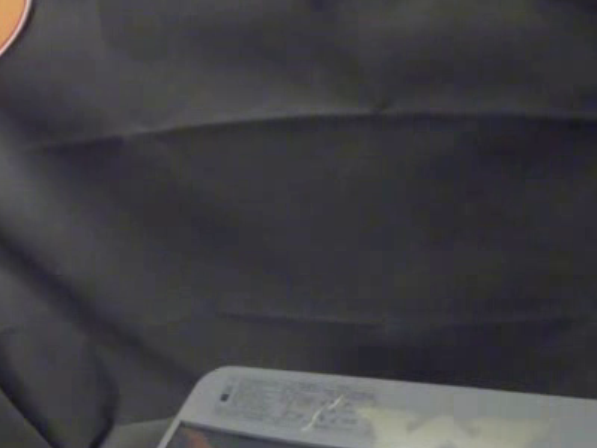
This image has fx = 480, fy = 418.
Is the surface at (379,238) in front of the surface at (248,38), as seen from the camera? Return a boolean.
false
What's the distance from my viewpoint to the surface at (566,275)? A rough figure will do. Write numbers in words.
five hundred forty millimetres
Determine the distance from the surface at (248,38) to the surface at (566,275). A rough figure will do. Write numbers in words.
four hundred ninety-eight millimetres
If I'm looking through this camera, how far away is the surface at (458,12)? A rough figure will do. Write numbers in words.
four hundred twelve millimetres
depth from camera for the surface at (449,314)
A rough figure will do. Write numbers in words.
six hundred nine millimetres
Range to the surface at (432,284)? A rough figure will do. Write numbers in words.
five hundred ninety millimetres
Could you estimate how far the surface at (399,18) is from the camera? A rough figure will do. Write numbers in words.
four hundred thirty millimetres
